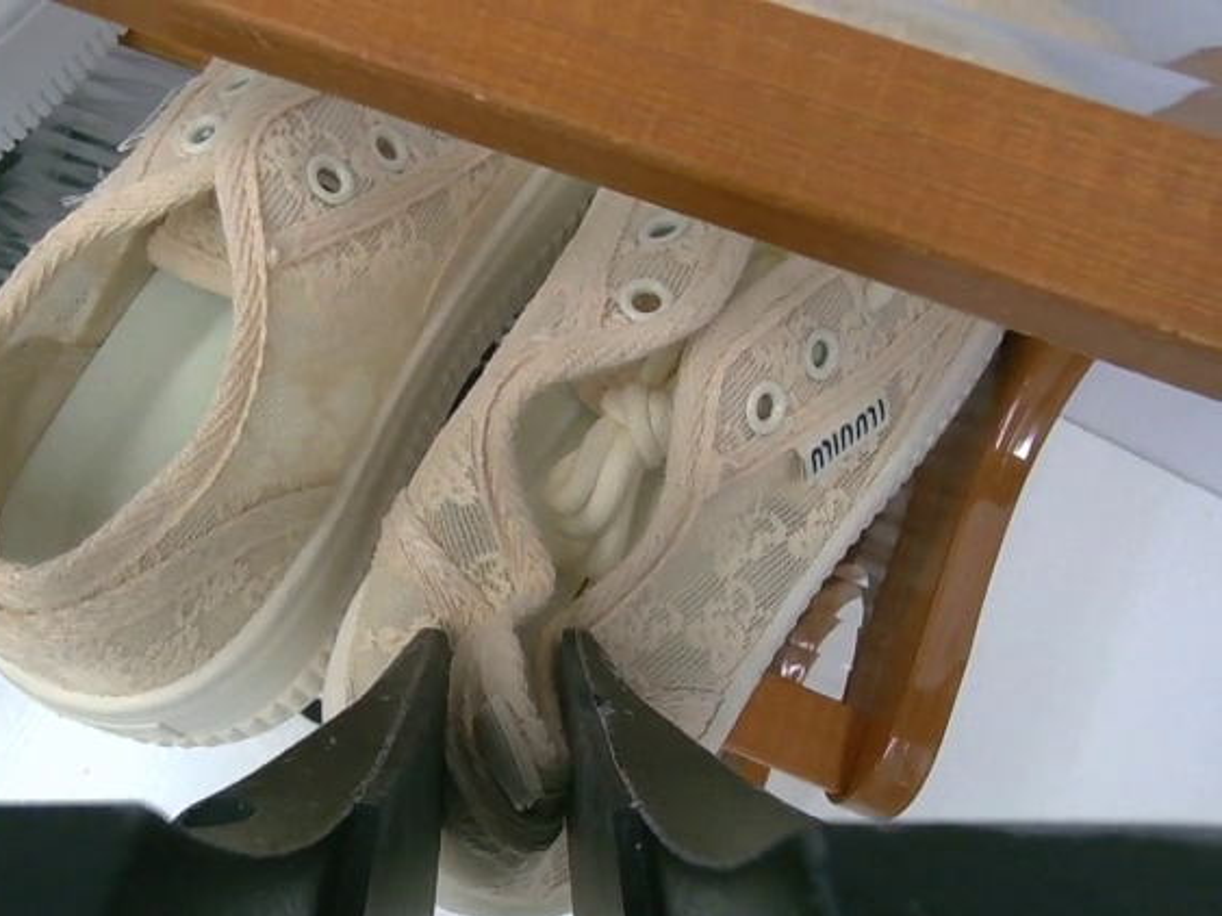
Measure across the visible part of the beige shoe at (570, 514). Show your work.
Physical span ≈ 6.5 cm
Edges: (445, 431), (774, 650)
Span in the image = sqrt((774 - 445)^2 + (650 - 431)^2) = 395 px
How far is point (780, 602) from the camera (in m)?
0.138
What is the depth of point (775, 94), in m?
0.078
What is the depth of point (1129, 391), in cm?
33.8
